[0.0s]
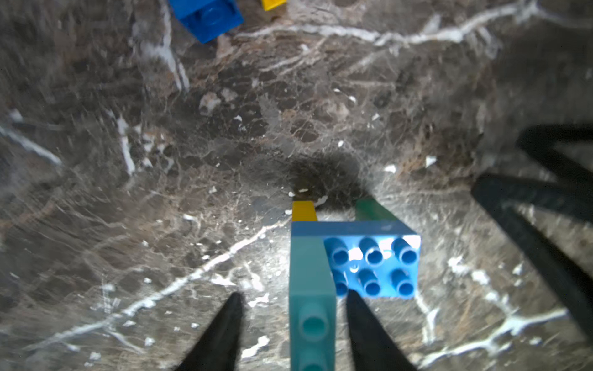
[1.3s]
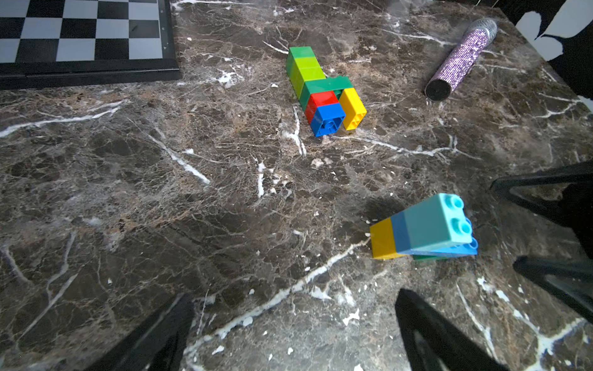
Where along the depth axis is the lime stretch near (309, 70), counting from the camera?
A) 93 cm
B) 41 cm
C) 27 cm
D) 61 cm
C
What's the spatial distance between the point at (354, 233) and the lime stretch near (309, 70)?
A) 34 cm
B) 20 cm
B
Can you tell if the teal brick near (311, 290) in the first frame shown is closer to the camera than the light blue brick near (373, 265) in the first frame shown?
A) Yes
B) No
A
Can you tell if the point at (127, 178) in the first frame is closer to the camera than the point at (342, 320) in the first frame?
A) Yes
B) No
A
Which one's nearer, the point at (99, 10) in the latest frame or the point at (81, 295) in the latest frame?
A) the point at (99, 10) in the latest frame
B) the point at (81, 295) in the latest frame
B
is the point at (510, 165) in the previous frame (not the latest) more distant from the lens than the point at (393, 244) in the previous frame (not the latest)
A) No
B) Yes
B
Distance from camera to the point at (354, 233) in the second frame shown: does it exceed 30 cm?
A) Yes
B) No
B
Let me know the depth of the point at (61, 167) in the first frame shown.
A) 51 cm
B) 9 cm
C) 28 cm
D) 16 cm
D
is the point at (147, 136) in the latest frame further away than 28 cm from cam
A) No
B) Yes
A
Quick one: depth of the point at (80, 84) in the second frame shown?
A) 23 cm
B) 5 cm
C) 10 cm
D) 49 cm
A
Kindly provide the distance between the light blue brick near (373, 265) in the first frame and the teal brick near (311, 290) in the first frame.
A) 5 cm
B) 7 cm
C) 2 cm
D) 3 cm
A
